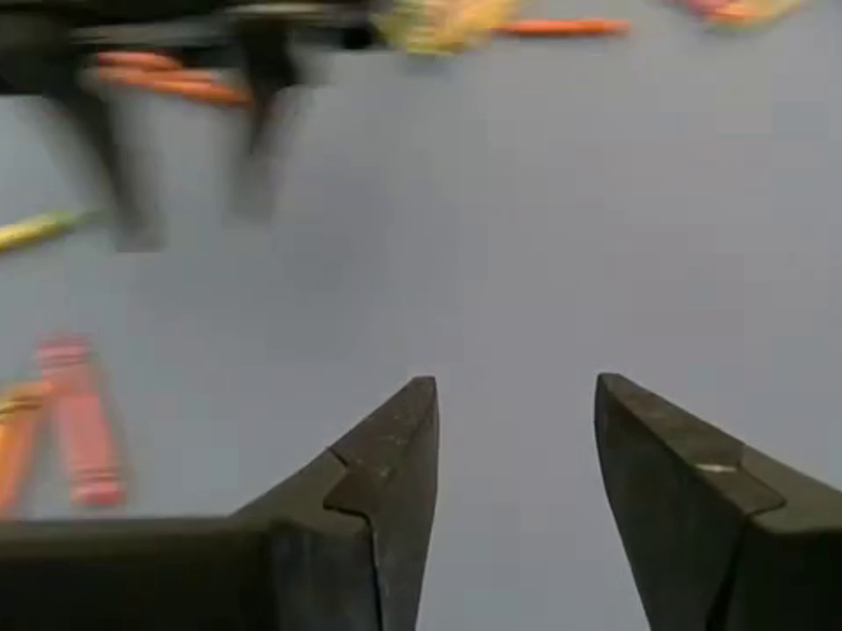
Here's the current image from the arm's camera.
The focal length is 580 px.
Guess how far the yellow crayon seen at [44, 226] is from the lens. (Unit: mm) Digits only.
303
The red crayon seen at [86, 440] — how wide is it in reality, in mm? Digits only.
20
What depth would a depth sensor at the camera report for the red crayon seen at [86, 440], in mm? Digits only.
243
